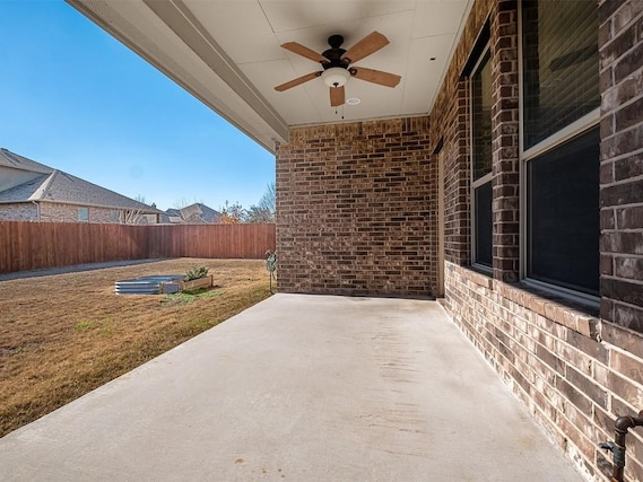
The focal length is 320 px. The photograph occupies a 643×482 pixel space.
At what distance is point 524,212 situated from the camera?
218 cm

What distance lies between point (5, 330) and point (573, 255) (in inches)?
232

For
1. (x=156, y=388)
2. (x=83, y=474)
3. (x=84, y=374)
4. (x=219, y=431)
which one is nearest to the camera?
(x=83, y=474)

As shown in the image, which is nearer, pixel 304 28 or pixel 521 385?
pixel 521 385

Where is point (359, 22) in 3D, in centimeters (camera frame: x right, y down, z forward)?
(36, -207, 303)

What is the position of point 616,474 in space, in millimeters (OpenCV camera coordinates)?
(998, 793, 1101)

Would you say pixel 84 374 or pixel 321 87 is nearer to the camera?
pixel 84 374

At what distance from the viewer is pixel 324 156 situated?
18.9ft

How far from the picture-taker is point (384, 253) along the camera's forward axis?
18.2 feet

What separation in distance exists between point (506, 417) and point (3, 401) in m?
3.24

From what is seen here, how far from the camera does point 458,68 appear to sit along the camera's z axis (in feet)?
11.2

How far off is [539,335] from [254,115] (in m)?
4.41

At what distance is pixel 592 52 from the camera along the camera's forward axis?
1.52m

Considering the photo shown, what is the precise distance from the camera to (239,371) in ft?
7.91

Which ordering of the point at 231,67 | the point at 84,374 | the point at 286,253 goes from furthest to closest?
the point at 286,253 > the point at 231,67 > the point at 84,374

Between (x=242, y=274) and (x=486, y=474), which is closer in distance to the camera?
(x=486, y=474)

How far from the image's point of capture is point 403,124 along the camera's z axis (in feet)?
17.9

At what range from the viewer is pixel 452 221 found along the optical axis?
3853 millimetres

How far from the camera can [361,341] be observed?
3.09 m

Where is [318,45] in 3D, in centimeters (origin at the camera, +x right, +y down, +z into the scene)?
(-4, -211, 346)

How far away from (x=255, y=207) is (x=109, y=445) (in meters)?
24.2

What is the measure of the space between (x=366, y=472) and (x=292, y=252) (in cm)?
465

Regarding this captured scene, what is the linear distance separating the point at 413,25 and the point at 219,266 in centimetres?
1048
